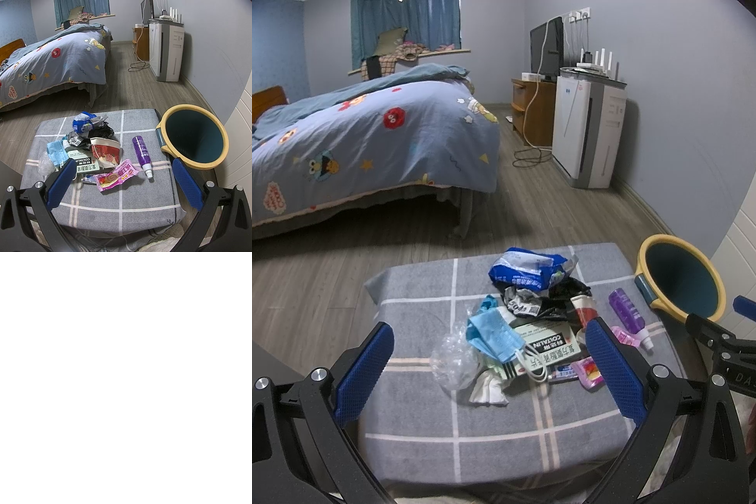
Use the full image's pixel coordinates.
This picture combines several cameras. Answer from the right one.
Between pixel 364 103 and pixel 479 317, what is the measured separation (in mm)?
851

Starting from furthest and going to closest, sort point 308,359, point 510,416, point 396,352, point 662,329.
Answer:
point 308,359 → point 662,329 → point 396,352 → point 510,416

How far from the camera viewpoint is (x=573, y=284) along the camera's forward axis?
0.399 m

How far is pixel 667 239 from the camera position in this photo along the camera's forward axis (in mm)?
501

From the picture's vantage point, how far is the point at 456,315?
0.391m

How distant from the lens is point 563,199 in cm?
109.2

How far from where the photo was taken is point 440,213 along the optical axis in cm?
98.7

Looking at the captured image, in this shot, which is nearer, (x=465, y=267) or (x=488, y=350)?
(x=488, y=350)

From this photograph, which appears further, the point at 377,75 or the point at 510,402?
the point at 377,75

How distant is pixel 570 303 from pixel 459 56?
3269 mm

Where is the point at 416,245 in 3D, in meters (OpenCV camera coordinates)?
(-0.322, -0.025, 0.845)

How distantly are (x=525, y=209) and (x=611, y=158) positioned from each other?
1.819 ft

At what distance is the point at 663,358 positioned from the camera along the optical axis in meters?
0.317

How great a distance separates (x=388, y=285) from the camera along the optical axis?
42.4 centimetres

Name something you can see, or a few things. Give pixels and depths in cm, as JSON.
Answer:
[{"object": "white air purifier", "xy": [588, 132], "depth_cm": 97.2}, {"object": "grey checked cushion", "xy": [421, 391], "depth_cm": 28.9}, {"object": "blue wrapper", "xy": [525, 268], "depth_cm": 38.5}, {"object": "blue face mask", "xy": [494, 336], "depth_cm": 30.6}, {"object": "wooden floor", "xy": [529, 155], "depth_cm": 149.9}, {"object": "blue cartoon quilt", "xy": [355, 148], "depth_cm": 64.3}]

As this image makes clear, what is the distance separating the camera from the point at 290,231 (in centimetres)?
89.5

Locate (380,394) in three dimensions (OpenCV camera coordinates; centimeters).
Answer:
(-18.4, 21.4, 27.6)

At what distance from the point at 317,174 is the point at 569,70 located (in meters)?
1.240
